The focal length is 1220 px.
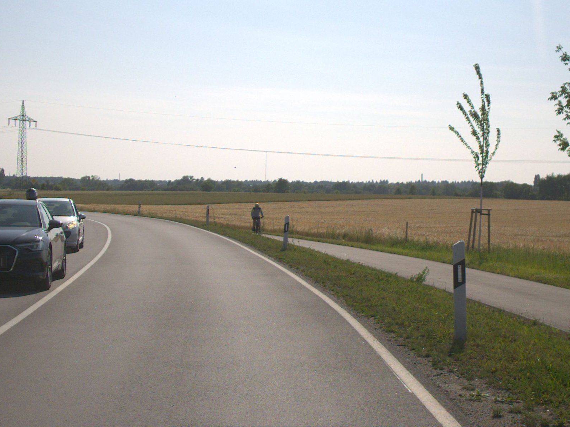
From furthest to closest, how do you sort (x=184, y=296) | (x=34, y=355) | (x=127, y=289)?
1. (x=127, y=289)
2. (x=184, y=296)
3. (x=34, y=355)

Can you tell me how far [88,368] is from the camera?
10.5 metres

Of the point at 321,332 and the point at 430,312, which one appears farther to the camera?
the point at 430,312

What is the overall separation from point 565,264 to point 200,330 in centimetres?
1995

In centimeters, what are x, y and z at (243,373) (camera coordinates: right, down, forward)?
(-36, 136, 1045)

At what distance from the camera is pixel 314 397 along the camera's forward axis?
29.7 ft

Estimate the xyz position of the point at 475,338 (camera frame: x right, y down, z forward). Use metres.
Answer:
(2.00, 1.31, 12.86)

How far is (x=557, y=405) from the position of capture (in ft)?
29.3

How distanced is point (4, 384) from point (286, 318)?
5.97 meters

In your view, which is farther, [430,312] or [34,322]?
[430,312]

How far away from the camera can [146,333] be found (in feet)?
43.7

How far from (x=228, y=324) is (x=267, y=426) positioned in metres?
6.16

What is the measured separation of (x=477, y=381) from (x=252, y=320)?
16.6 ft

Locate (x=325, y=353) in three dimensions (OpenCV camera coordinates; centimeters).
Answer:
(39, 133, 1172)

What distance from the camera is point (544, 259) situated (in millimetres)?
34184

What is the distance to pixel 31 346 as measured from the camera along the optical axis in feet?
39.8

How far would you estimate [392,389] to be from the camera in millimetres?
9600

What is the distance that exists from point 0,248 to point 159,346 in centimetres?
743

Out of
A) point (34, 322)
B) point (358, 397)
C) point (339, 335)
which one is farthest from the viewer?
point (34, 322)

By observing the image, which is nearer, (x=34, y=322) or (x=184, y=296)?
(x=34, y=322)

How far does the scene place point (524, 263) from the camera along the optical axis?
3377 centimetres

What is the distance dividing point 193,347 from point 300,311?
3823 millimetres

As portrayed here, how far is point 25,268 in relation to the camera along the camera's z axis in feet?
61.9
